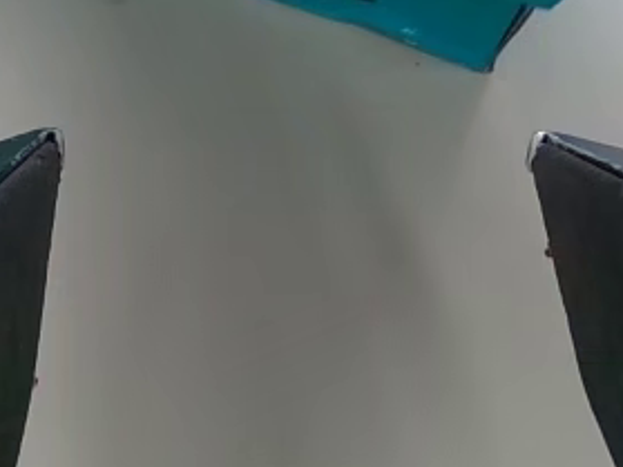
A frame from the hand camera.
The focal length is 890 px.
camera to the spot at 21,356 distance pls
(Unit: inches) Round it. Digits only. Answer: 3
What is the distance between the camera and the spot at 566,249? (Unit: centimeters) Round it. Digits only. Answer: 10
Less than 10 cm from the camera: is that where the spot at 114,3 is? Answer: No
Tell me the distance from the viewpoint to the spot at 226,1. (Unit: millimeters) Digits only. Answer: 244
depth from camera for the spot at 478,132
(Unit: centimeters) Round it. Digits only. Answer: 24
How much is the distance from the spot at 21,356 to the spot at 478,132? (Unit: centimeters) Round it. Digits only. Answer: 17
